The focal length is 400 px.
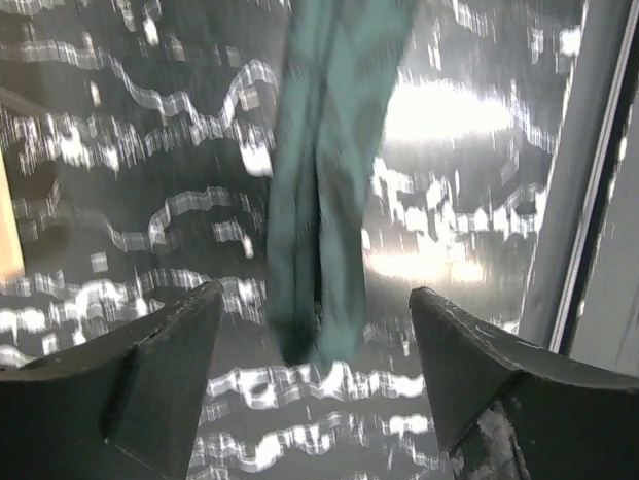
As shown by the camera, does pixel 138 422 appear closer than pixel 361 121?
Yes

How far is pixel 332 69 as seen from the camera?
9.41 inches

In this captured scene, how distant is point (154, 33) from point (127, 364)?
21.5 cm

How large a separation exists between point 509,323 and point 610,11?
0.21 meters

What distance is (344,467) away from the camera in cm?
30.6

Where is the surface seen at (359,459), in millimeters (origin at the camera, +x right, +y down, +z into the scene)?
(31, 169, 306)

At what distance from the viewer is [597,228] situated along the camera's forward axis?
27.4 cm

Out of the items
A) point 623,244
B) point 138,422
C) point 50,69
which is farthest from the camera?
point 623,244

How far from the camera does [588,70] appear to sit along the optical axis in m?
0.25

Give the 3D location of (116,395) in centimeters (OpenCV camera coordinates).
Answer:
(-3.7, 2.8, 7.2)

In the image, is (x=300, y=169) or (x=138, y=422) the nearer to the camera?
(x=138, y=422)

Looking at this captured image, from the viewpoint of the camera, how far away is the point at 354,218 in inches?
10.27

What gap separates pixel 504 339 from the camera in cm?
9.3

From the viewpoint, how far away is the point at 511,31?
0.24m

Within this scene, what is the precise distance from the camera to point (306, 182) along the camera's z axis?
25.4 cm

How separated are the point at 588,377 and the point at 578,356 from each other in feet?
0.92

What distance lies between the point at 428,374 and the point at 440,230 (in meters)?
0.15

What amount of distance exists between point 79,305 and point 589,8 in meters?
0.37

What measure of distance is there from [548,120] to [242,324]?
242mm

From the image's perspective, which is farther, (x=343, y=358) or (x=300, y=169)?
(x=343, y=358)

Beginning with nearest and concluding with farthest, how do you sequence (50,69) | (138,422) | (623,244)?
1. (138,422)
2. (50,69)
3. (623,244)

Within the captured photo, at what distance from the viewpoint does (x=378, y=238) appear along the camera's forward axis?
26.5cm

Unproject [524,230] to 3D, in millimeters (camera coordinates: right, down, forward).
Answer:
(140, -7, 271)
